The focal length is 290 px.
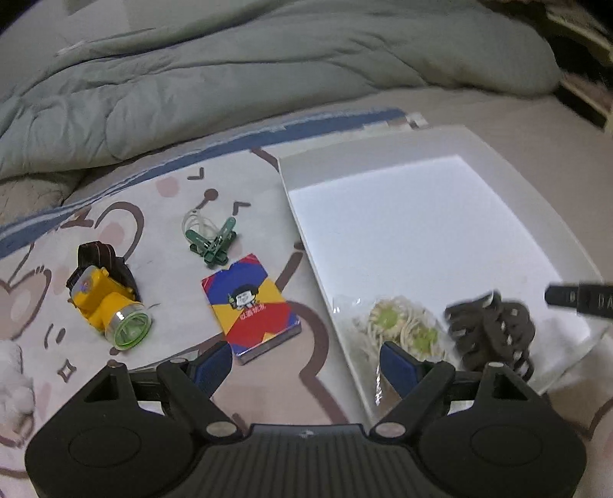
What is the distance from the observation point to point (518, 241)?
0.260 metres

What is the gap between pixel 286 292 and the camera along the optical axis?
261 mm

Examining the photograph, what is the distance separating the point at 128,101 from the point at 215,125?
20.3 centimetres

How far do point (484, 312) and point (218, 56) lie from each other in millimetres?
607

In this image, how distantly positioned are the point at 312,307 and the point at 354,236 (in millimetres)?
89

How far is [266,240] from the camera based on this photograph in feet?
0.981

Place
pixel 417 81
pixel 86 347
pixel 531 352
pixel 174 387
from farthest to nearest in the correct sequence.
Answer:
pixel 417 81
pixel 86 347
pixel 531 352
pixel 174 387

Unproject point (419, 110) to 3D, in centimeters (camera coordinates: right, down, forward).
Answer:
(22.1, -33.5, 46.3)

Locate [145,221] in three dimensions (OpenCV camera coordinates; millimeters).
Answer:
(-201, -74, 312)

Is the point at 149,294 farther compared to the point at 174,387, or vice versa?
the point at 149,294

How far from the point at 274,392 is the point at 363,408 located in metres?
0.069

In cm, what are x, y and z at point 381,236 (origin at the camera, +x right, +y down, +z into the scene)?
(7.5, -4.4, 28.1)

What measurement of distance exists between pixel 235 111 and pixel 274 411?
1.609 ft

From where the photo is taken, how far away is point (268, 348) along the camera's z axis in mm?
227

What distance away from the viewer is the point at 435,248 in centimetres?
26.7

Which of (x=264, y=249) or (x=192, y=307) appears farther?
(x=264, y=249)

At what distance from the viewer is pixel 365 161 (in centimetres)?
32.8

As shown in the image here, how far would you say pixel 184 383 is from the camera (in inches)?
3.21

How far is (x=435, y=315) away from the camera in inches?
8.99

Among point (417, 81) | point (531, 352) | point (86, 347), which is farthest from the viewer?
point (417, 81)

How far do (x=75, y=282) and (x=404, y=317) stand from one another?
29.6cm

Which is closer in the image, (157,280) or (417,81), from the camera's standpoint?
(157,280)

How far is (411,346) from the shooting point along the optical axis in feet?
0.617
